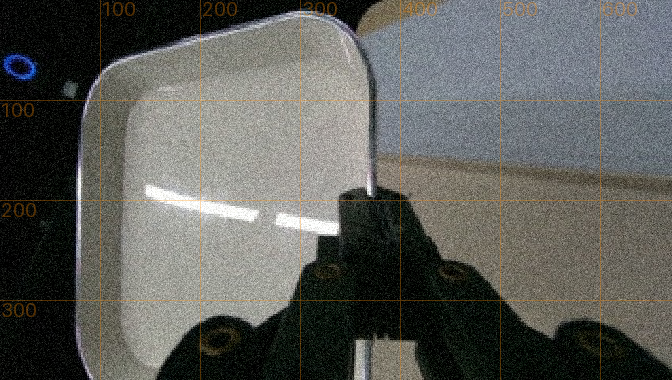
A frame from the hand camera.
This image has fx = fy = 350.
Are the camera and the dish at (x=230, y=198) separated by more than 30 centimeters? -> no
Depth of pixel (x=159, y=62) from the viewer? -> 20.0 centimeters
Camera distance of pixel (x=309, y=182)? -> 17.8 centimeters
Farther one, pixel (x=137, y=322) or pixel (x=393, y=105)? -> pixel (x=393, y=105)
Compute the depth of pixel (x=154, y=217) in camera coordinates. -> 21.9 centimeters
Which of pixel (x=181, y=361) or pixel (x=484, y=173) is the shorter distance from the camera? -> pixel (x=181, y=361)
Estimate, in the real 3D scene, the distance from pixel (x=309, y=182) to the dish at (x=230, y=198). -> 5.1 centimeters
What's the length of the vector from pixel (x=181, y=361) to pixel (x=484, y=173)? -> 30.9 centimeters
